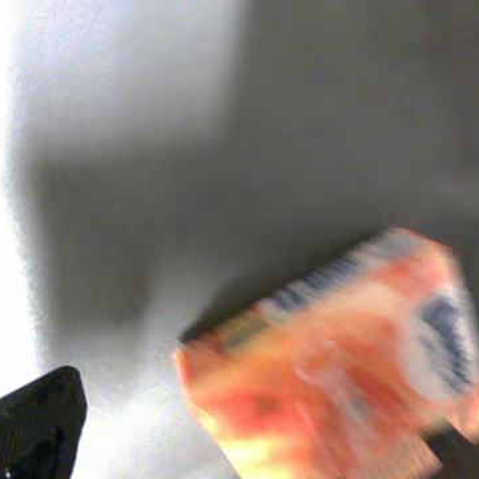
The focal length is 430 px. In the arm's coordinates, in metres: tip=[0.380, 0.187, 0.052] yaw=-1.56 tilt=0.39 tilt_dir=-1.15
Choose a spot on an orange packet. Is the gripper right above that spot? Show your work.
Orange packet: at (327, 374)
Spot straight below the gripper: (270, 375)
Error right in the picture ≈ 0.014 m
Error up in the picture ≈ -0.002 m
Picture right, in the arm's axes = (cos(yaw), sin(yaw)) = (cos(-1.56), sin(-1.56)) = (0.011, -1.000)
Picture up, in the arm's axes = (-sin(yaw), cos(yaw)) = (1.000, 0.011)
Move = error right × picture right + error up × picture up = 0.014 × (0.011, -1.000) + (-0.002) × (1.000, 0.011) = (-0.002, -0.014) m
Goal = tip + move = (0.380, 0.187) + (-0.002, -0.014) = (0.378, 0.173) m
Distance to move = √((-0.002)² + (-0.014)²) = 0.014 m
Lined up (within 0.02 m)? 0.014 < 0.02, so yes
